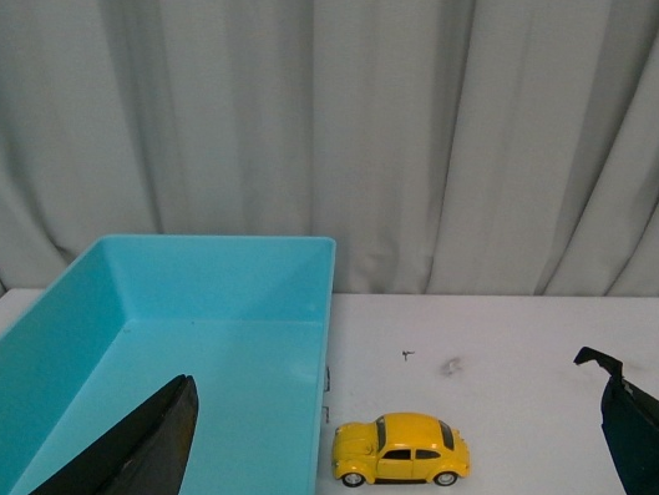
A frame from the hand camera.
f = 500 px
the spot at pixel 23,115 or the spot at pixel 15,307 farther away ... The spot at pixel 15,307.
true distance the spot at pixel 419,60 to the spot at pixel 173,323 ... 37 cm.
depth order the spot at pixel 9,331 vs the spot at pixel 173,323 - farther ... The spot at pixel 173,323.
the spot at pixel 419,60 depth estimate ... 44 cm.
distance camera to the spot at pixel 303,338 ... 52 cm.
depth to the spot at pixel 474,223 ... 53 cm.
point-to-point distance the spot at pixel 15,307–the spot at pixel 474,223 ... 53 cm.
